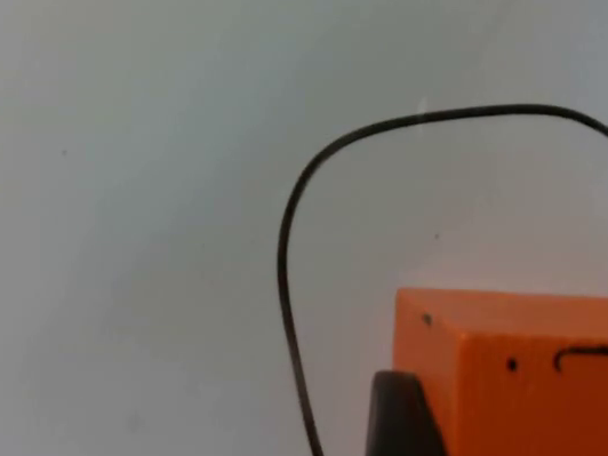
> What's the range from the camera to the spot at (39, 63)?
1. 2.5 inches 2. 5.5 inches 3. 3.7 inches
2
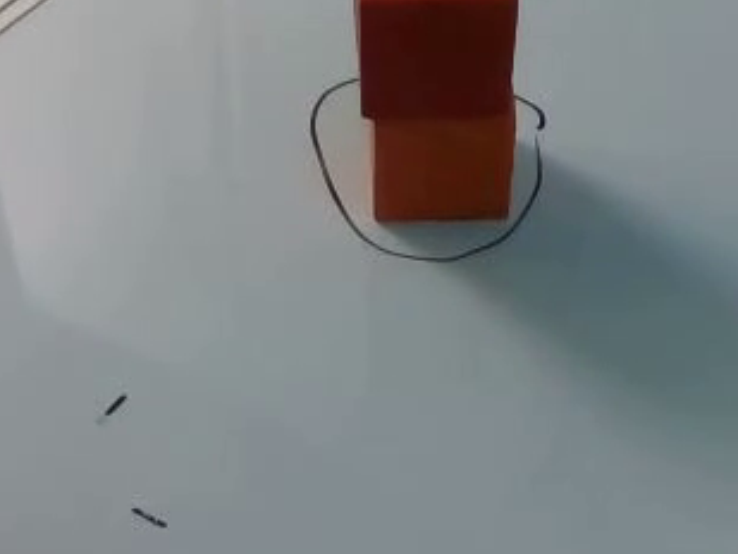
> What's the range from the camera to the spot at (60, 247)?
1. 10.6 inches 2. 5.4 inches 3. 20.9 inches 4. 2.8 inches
3
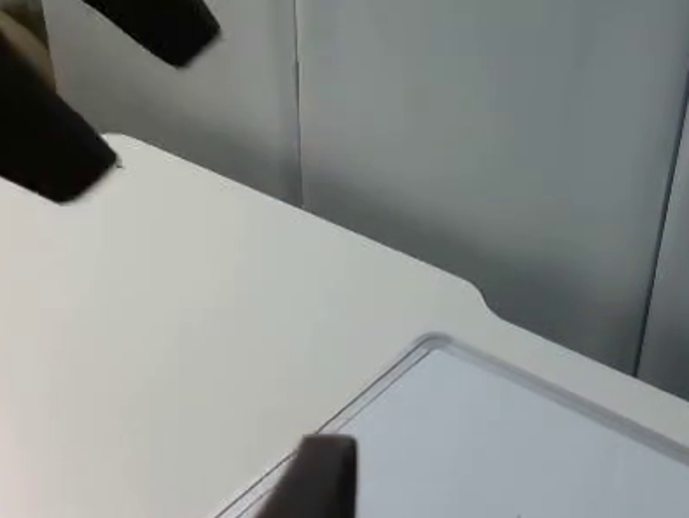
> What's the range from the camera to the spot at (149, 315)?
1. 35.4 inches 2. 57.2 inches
1
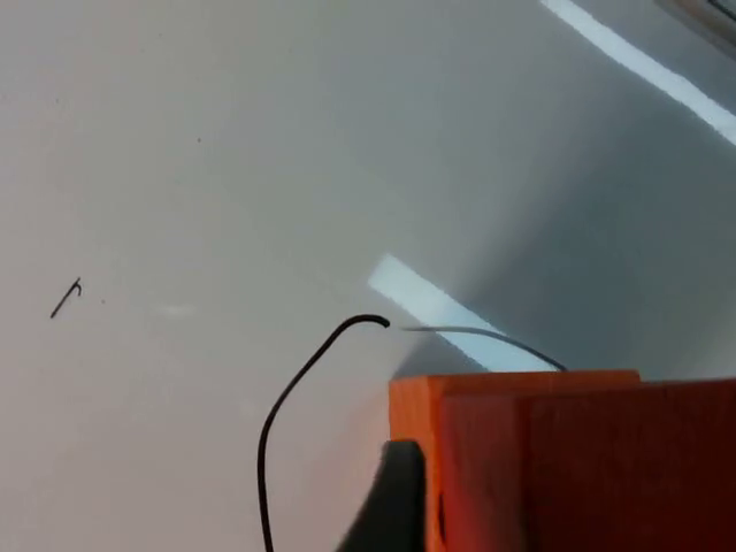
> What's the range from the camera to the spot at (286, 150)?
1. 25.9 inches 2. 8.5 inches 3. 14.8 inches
2
